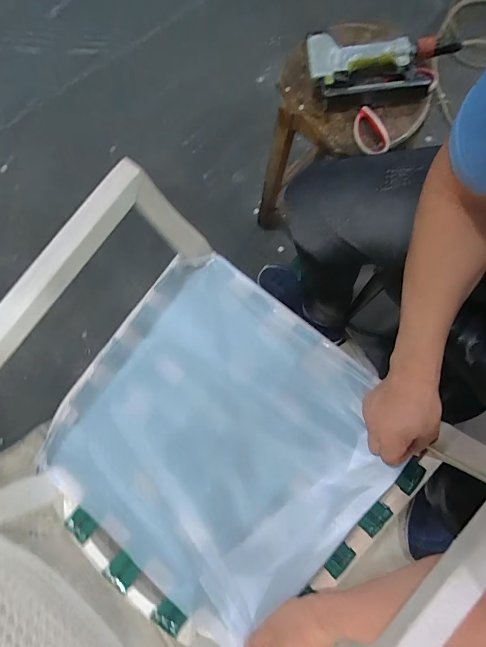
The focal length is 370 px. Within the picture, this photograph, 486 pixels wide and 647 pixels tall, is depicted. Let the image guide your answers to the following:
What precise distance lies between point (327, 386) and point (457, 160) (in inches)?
12.92

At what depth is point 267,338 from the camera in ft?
1.872

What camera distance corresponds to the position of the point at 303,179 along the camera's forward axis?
1.845ft

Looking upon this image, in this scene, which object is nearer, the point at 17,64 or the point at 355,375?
the point at 355,375

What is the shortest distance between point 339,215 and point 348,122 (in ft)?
0.763

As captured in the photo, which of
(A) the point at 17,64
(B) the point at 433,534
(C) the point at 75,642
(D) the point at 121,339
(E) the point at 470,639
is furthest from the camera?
(A) the point at 17,64

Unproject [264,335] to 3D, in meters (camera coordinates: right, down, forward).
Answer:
(0.035, 0.021, 0.574)

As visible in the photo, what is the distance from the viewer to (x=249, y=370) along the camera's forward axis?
0.565 meters

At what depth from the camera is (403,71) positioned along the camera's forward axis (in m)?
0.600

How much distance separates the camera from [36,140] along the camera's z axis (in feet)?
4.137

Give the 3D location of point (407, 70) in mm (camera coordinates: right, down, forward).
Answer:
(270, -411, 599)

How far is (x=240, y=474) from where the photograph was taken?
528 millimetres

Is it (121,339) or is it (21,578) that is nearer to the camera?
(21,578)

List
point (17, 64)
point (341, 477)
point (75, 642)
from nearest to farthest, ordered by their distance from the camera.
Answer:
1. point (75, 642)
2. point (341, 477)
3. point (17, 64)

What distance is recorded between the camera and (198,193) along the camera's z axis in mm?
1139

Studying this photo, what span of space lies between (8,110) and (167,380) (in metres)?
1.220

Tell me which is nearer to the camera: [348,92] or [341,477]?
[341,477]

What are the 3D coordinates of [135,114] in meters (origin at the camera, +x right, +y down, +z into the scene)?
(-0.381, -0.750, 1.394)

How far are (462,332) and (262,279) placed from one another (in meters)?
0.552

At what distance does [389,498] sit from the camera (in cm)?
49.2

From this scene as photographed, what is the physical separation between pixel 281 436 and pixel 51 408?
2.777 feet

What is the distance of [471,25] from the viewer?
1.143m

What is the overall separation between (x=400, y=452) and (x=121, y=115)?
1.422m
